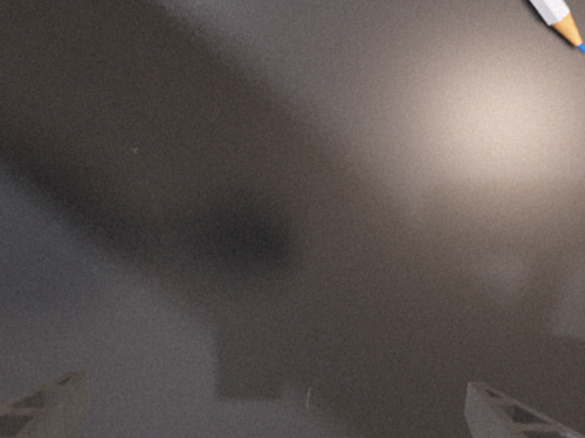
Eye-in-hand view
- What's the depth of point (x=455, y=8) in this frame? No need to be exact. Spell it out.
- Twenty centimetres.
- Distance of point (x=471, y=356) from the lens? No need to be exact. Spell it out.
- Twenty-five centimetres.
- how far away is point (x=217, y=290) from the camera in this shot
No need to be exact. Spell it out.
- Twenty-three centimetres.
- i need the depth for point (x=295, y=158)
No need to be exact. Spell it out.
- Twenty-one centimetres.
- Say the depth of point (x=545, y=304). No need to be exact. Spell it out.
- Twenty-four centimetres.
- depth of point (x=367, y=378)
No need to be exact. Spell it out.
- Twenty-five centimetres.
